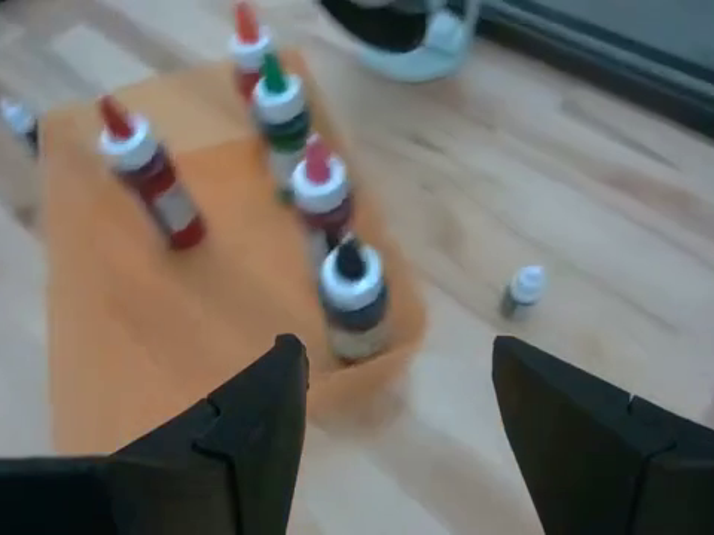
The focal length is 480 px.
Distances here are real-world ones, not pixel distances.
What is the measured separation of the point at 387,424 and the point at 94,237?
0.254 m

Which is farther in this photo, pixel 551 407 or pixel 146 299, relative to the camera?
pixel 146 299

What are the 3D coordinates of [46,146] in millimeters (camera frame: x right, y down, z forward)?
(-205, -80, 318)

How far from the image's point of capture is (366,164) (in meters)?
0.385

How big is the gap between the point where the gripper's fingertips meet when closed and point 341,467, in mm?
187

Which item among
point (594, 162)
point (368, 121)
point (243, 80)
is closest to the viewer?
point (243, 80)

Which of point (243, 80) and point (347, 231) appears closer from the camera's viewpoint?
point (347, 231)

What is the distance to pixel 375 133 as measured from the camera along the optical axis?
1.316ft

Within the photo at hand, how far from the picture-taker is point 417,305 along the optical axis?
0.269 m

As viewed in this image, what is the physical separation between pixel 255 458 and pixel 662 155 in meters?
0.417

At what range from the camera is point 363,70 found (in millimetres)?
442

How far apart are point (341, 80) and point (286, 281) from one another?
20.9 cm

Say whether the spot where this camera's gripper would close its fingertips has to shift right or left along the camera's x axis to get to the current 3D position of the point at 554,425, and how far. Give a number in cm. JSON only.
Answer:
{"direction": "right", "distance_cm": 2.2}

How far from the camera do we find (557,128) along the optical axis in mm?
396

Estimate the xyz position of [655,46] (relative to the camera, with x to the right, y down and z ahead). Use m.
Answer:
(0.267, -0.197, 0.431)

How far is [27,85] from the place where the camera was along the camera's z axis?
0.453 meters

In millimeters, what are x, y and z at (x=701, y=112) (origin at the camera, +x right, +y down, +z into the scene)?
(274, -124, 383)

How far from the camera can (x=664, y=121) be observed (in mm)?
396

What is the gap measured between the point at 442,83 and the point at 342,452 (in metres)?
0.320

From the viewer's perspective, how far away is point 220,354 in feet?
1.008

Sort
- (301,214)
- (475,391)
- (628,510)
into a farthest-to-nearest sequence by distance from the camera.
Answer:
1. (475,391)
2. (301,214)
3. (628,510)

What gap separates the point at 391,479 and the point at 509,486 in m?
0.064

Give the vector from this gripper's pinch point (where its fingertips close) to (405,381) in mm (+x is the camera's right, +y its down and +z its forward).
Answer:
(19, 49, 185)

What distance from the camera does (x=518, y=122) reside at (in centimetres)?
40.2

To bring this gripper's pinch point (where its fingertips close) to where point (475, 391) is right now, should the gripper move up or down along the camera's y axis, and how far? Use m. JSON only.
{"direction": "down", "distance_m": 0.055}

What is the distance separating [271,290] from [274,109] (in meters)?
0.118
